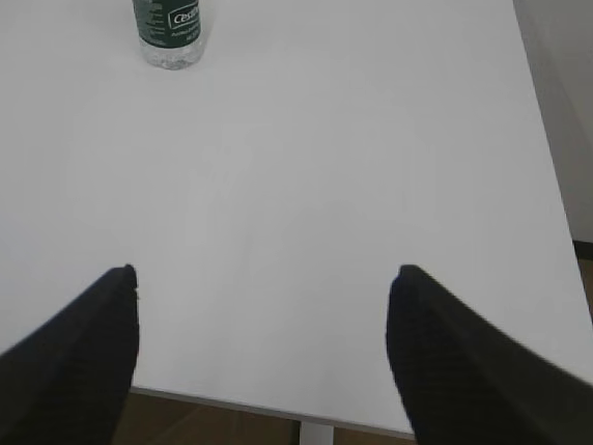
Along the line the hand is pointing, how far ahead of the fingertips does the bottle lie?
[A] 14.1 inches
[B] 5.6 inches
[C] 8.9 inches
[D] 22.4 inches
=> A
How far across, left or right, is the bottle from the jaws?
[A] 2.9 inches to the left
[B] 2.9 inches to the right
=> A
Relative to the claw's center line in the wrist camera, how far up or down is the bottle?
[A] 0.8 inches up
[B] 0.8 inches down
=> A
